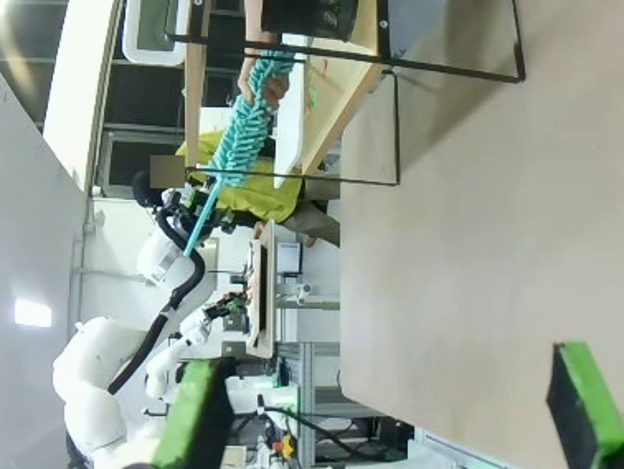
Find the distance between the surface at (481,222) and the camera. roughly 662 millimetres
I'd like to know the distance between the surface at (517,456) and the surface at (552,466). roughly 67 millimetres
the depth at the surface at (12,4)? roughly 4869 millimetres
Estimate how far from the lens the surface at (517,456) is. roughly 554 millimetres
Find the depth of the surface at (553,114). roughly 517 millimetres
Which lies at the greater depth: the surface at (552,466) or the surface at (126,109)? the surface at (126,109)
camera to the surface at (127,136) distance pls roughly 5345 millimetres
